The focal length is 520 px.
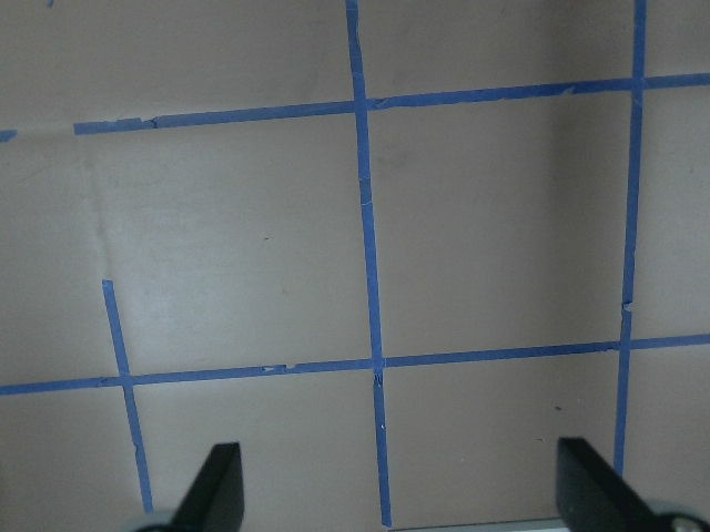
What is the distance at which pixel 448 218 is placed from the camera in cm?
46.7

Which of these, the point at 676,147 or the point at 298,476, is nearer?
the point at 676,147

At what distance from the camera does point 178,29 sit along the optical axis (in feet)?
1.397

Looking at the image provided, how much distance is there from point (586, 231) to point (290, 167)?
275 mm

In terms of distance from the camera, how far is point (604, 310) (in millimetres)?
490

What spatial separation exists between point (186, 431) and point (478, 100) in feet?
1.384

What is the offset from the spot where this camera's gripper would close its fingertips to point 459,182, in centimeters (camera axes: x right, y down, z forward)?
(8.0, -13.4, 29.8)

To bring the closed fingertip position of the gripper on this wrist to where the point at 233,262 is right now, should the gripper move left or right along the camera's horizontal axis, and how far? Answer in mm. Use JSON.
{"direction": "left", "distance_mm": 126}

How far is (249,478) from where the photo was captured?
1.753 feet

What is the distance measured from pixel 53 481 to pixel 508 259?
51.4 centimetres

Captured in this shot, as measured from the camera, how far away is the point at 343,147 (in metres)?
0.451

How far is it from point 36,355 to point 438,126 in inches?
17.21

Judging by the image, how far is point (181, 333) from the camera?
0.492 metres

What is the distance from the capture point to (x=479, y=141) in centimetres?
45.0

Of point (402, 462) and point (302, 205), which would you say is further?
point (402, 462)

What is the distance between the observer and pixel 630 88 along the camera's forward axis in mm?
439

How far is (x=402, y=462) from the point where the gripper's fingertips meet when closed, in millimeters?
399

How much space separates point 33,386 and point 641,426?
0.610 meters

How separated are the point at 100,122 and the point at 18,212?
0.376 ft

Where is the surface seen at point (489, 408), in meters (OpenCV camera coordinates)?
(0.133, 0.141, 0.516)

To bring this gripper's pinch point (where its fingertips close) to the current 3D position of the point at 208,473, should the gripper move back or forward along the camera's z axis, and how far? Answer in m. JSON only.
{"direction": "back", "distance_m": 0.033}

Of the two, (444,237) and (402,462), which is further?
(402,462)

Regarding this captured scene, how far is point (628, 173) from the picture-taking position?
18.01 inches

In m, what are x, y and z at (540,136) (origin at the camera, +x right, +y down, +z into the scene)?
(0.161, -0.114, 0.449)

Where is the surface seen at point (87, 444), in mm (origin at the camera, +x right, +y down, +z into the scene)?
(-274, 181, 522)
